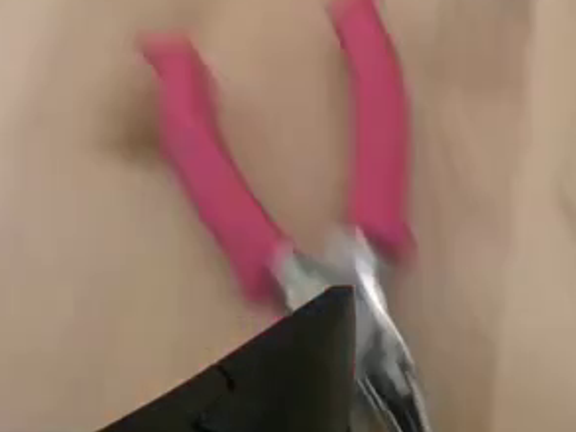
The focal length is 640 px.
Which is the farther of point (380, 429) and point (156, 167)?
point (156, 167)

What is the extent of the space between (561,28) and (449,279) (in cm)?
8.6

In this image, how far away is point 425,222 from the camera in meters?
0.168

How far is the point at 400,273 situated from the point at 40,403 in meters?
0.096

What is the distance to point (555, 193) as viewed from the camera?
0.534 ft

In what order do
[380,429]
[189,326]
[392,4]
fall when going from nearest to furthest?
[380,429]
[189,326]
[392,4]

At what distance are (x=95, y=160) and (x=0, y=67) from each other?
0.157ft

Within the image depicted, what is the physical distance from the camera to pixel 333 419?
8.8 cm

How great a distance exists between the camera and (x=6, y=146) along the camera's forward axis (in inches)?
8.06

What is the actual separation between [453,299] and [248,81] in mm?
89

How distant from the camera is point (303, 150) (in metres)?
0.184

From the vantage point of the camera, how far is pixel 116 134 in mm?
199

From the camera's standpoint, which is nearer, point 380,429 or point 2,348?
point 380,429

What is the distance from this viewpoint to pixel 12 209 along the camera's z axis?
0.197m

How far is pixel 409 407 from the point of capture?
5.77 inches

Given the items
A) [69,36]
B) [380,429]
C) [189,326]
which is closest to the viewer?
[380,429]

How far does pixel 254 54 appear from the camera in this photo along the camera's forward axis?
198 mm

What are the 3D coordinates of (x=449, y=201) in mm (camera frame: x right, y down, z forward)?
(44, -4, 169)

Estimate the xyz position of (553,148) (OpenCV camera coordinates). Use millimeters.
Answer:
(74, -19, 167)

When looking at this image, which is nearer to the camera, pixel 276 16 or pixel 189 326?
pixel 189 326

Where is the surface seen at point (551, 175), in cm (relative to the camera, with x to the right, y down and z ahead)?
(7.2, -1.1, 16.5)
